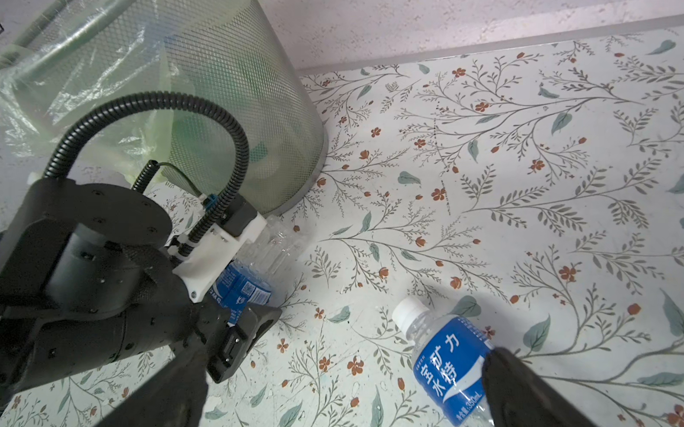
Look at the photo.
> From the camera's point of view, is pixel (379, 186) or pixel (490, 277) farther away?
[1] pixel (379, 186) [2] pixel (490, 277)
[1] pixel (379, 186)
> what's the real distance pixel (150, 371) to pixel (234, 21)
[1] 11 inches [2] 25 inches [3] 17 inches
[3] 17 inches
> Estimate the camera's range to pixel (64, 178).
[1] 4 inches [2] 7 inches
[2] 7 inches
> Distance of pixel (150, 371) from camera < 26 inches?
[1] Yes [2] No
[1] Yes
